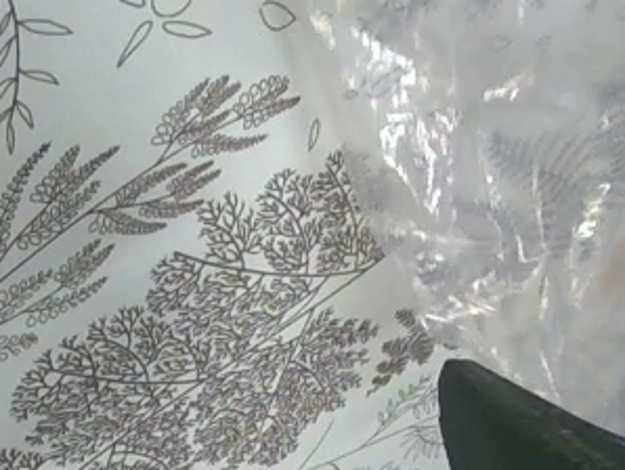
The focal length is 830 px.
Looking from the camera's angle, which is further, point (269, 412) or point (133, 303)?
point (269, 412)

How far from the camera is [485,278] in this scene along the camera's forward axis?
262 millimetres

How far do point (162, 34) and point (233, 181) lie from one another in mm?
40

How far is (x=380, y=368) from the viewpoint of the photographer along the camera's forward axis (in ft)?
0.843

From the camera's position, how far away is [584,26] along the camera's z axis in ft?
0.744

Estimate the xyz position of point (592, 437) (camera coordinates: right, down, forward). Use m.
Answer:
(0.035, 0.025, 0.107)

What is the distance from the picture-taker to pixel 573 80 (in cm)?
23.7

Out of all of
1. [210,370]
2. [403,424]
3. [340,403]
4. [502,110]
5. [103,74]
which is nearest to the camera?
[103,74]

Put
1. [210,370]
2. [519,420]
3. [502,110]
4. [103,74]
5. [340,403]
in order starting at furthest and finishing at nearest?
[340,403]
[502,110]
[210,370]
[103,74]
[519,420]

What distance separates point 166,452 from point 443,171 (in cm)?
10.2

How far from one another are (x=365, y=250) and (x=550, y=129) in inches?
2.65

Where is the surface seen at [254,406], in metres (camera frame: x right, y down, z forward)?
(-0.016, 0.047, 0.224)

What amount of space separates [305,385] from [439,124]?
0.081 meters

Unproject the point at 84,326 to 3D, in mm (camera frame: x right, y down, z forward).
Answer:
(-47, 19, 167)

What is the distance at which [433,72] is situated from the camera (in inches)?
7.72

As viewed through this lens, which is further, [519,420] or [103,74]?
[103,74]

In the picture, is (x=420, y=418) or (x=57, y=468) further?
(x=420, y=418)

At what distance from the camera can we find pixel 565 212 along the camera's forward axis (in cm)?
27.2

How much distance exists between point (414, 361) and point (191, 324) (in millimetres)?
102

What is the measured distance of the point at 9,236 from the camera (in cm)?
14.3

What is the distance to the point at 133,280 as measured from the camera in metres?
0.169

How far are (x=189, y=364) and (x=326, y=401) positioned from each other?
2.53 inches

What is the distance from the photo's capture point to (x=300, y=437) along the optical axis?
0.818 ft
